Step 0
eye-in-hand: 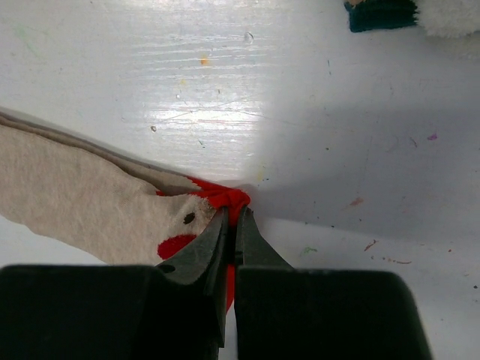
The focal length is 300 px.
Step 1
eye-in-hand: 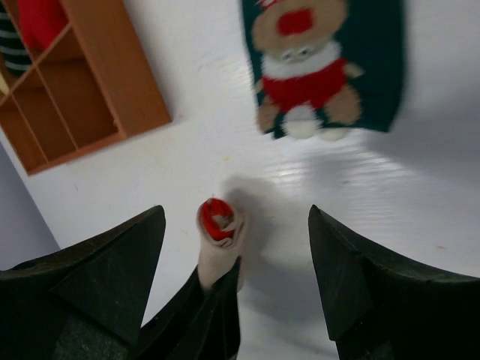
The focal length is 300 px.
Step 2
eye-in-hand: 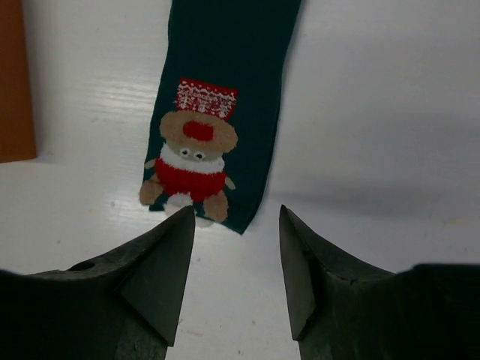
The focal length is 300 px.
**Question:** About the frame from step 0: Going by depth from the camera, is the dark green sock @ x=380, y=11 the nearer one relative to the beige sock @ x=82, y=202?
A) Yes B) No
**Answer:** A

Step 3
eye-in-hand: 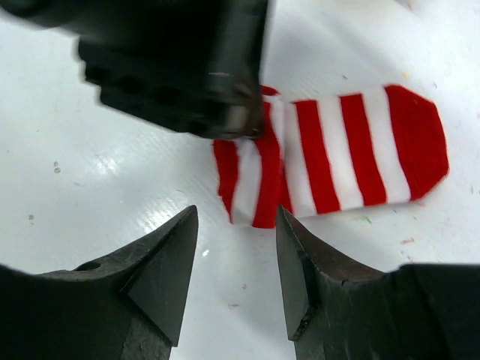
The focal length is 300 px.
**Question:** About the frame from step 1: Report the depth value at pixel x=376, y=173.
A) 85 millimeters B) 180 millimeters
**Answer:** B

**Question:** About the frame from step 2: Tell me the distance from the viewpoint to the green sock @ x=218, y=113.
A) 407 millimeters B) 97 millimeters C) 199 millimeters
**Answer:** C

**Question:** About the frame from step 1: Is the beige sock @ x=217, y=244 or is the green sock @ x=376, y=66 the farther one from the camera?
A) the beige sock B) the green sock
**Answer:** A

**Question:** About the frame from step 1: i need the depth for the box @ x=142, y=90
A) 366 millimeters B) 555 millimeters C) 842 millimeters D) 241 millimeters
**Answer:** D

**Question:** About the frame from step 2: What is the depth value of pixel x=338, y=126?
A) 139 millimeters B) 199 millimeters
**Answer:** B

